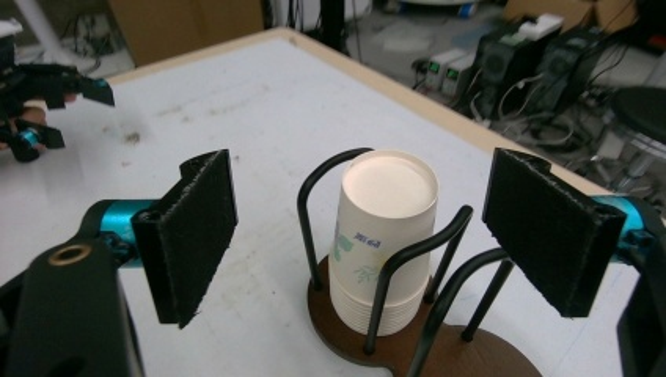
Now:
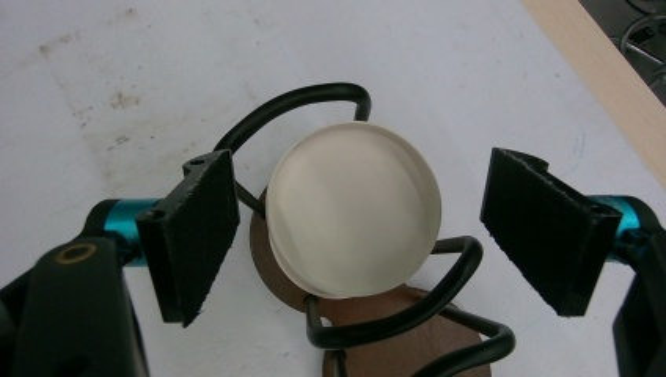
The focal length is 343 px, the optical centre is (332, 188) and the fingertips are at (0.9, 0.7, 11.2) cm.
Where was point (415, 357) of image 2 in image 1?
out of view
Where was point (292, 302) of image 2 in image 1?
[353, 357]
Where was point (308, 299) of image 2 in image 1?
[369, 352]
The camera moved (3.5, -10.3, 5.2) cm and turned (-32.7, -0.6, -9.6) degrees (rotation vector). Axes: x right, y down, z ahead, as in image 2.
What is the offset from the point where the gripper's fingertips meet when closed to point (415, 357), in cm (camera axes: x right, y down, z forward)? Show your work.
Match in image 1: out of view, so can't triangulate
Estimated depth ~ 21.4 cm
Right of the camera ~ 5.2 cm
Down from the camera ~ 10.7 cm
From the fingertips = (right, down, depth) - fingertips = (5.2, 10.7, 21.4) - (0.9, 0.7, 11.2) = (4.3, 10.0, 10.2) cm
Is that point where the fingertips would close? no
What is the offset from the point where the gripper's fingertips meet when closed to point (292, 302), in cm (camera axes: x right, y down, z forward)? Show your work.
Match in image 1: (353, 357)
Lens distortion: small
Without the rotation = (353, 357) rotated by (32.7, 0.6, 9.6) degrees = (344, 151)
Shift in y = 151 - 302 = -151 px
Pixels from centre = 151 - 188 = -37 px
Depth = (focal length * move down - pixels from centre * move ahead) / shift = (343 * (-10.3) - (-37) * 5.2) / (-151) = (-3532.9 - (-192.4)) / (-151) = -3340.5 / (-151) = 22.1 cm
Right of the camera = (x - centre x) * depth / focal length = (292 - 332) * 22.1 / 343 = -2.6 cm
Down from the camera = (y - centre y) * depth / focal length = (302 - 188) * 22.1 / 343 = 7.3 cm
From the fingertips = (right, down, depth) - fingertips = (-2.6, 7.3, 22.1) - (0.9, 0.7, 11.2) = (-3.5, 6.6, 10.9) cm
Is that point where the fingertips would close? no
